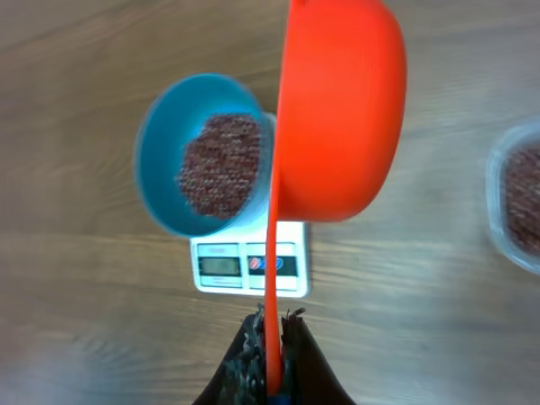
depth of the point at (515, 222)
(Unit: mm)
roughly 295 millimeters
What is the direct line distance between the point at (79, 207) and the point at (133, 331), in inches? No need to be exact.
roughly 9 inches
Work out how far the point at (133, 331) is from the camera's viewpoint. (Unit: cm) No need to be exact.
roughly 54 centimeters
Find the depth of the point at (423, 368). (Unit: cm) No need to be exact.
roughly 36 centimeters
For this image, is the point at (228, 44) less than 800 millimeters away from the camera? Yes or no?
yes
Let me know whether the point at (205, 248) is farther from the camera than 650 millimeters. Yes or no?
no
